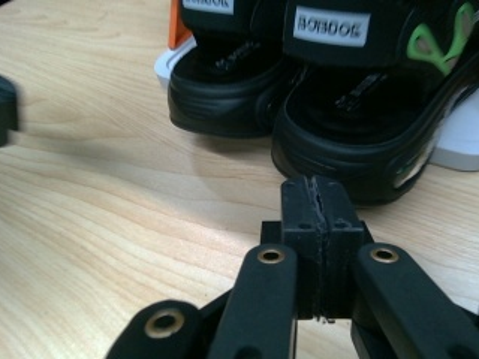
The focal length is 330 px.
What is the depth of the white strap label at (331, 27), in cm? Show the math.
Physical size ≈ 2.6 cm
Edge pixels: (296, 23), (367, 31)
Size in the image = √((367 − 296)² + (31 − 23)²) = 71 px
Depth = focal length × physical size / size in the image = 330 × 2.6 / 71 = 12.1 cm
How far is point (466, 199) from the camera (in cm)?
15.9
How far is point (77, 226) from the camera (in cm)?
17.8
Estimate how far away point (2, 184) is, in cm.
20.4
